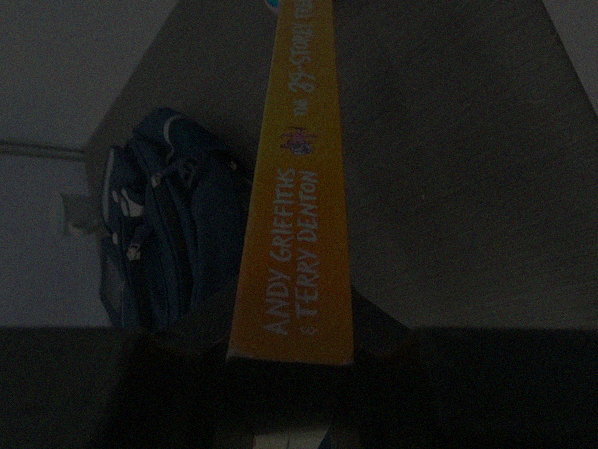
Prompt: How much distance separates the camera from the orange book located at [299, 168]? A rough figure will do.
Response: 0.09 m

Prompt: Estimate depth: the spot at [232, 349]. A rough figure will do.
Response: 0.07 m

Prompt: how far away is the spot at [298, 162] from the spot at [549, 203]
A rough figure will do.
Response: 0.21 m

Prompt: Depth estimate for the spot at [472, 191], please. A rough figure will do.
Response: 0.26 m

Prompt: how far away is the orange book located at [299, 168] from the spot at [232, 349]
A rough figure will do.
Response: 0.05 m

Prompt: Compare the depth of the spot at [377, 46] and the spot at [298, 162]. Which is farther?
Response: the spot at [377, 46]

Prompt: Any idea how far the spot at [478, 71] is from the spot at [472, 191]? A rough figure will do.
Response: 0.08 m

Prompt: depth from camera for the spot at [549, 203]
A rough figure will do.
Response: 0.23 m

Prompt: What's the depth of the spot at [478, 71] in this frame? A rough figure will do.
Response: 0.25 m

